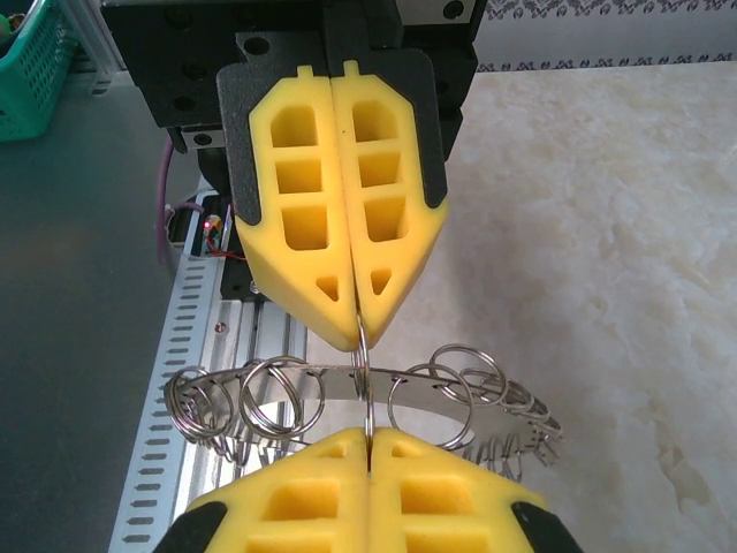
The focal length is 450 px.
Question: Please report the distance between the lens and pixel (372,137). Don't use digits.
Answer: twelve centimetres

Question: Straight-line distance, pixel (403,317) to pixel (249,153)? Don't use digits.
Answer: thirty-one centimetres

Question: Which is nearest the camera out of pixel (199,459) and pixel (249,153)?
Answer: pixel (249,153)

